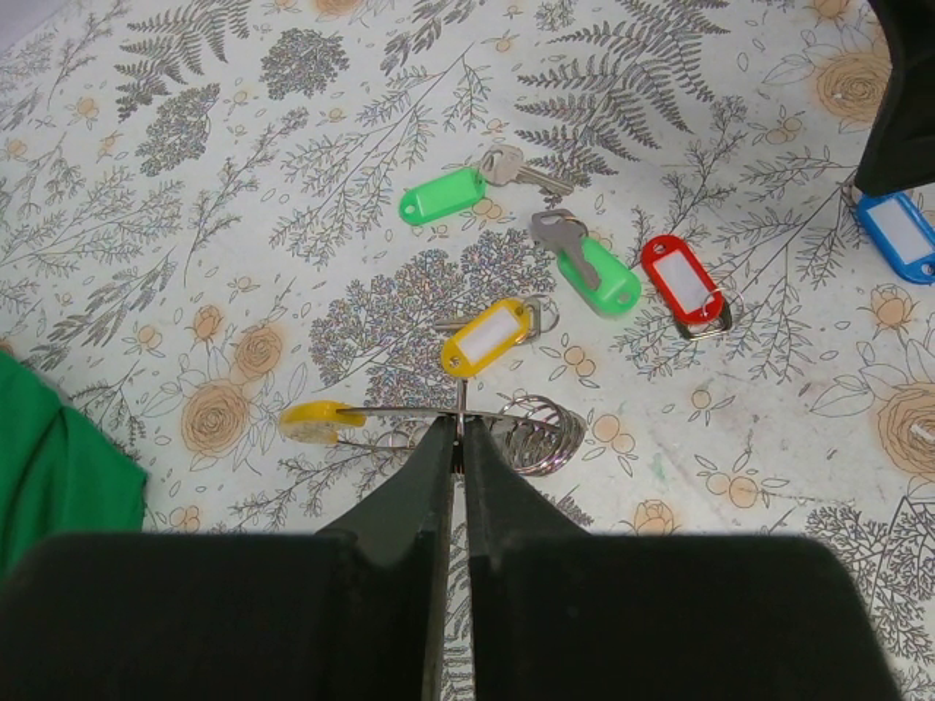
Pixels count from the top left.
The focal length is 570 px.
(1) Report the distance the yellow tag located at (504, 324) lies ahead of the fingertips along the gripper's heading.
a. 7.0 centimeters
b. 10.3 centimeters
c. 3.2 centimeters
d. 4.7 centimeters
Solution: b. 10.3 centimeters
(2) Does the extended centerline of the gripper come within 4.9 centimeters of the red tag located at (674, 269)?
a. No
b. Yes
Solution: a. No
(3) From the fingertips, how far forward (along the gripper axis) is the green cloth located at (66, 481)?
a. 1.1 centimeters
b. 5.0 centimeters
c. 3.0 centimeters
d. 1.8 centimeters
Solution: b. 5.0 centimeters
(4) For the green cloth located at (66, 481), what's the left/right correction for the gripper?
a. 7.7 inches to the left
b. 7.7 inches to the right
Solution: a. 7.7 inches to the left
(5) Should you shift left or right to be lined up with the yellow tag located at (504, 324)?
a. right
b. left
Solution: a. right
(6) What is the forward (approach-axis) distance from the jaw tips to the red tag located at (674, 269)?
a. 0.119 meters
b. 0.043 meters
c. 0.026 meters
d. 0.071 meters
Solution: a. 0.119 meters
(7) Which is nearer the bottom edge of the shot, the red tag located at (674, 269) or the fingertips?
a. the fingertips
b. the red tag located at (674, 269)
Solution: a. the fingertips
